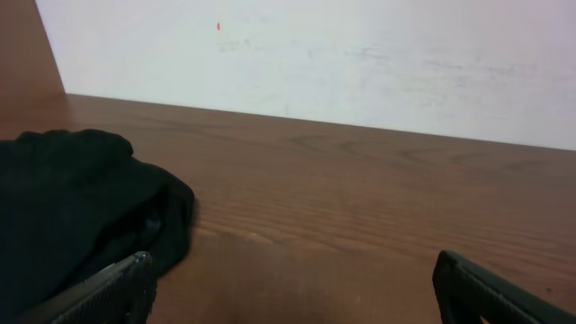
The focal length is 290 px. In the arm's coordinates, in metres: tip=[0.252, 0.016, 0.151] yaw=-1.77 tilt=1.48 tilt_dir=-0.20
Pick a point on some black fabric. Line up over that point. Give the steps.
Black fabric: at (96, 207)
Spot straight below the gripper: below the picture
Error right in the picture ≈ -0.136 m
Error up in the picture ≈ 0.100 m
Picture right, in the arm's axes = (cos(yaw), sin(yaw)) = (cos(-1.77), sin(-1.77)) = (-0.198, -0.980)
Picture up, in the arm's axes = (-sin(yaw), cos(yaw)) = (0.980, -0.198)
Move = error right × picture right + error up × picture up = -0.136 × (-0.198, -0.980) + 0.100 × (0.980, -0.198) = (0.125, 0.113) m
New position = tip + move = (0.252, 0.016) + (0.125, 0.113) = (0.377, 0.129) m
Length of the move = √(0.125² + 0.113²) = 0.169 m
Lined up before moving (within 0.02 m)? 0.169 ≥ 0.02, so no
